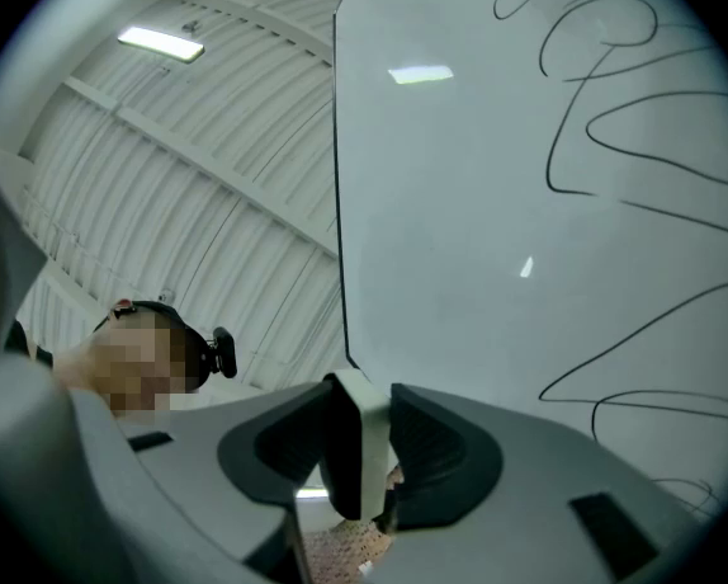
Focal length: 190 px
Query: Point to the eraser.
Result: (x=354, y=439)
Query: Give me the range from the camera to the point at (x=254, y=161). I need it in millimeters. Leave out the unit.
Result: 1258
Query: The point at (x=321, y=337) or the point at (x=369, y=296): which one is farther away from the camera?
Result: point at (x=321, y=337)
